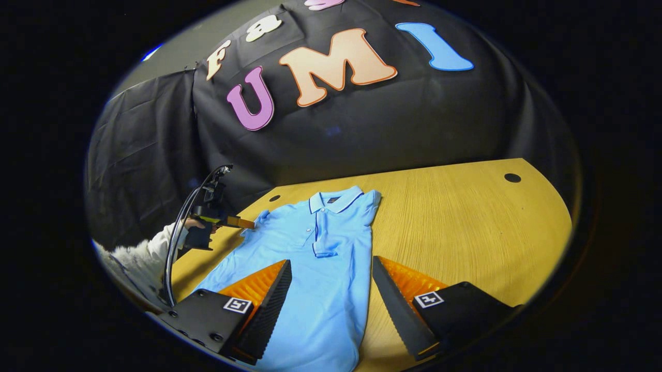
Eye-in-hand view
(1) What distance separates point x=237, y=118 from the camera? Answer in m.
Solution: 0.621 m
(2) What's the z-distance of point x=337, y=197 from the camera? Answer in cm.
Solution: 49.4 cm
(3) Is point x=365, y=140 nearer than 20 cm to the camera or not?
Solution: no
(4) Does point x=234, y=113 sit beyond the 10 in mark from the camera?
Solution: yes
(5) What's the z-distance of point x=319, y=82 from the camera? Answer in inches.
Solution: 17.7 in
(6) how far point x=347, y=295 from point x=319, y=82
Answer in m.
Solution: 0.642 m
